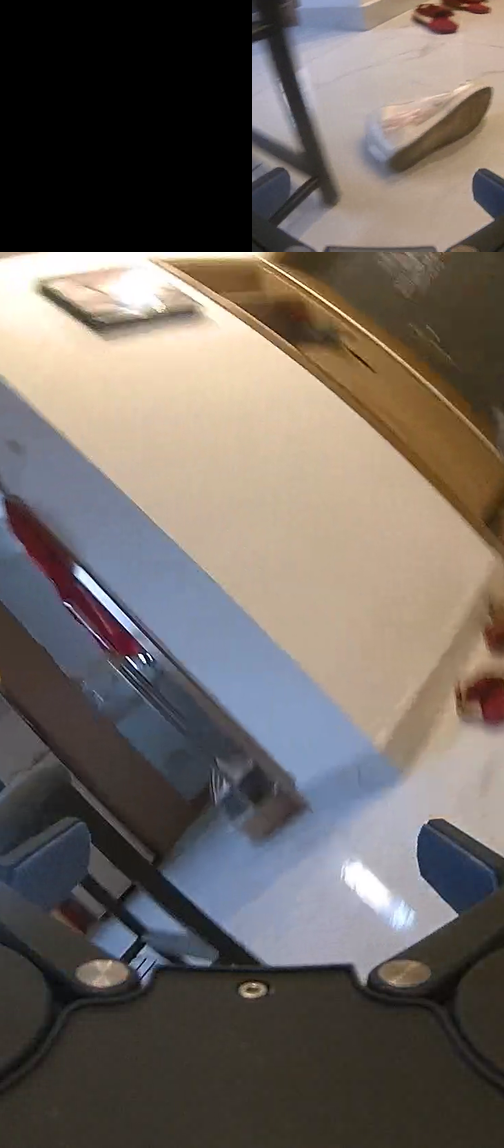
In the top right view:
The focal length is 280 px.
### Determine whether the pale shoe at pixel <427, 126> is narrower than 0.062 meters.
No.

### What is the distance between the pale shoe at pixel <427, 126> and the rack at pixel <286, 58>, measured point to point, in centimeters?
About 21.8 centimeters.

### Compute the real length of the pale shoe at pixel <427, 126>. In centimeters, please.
About 23.2 centimeters.

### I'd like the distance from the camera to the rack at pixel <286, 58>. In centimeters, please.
About 26.0 centimeters.

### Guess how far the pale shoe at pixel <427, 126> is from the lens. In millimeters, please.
About 390 millimeters.

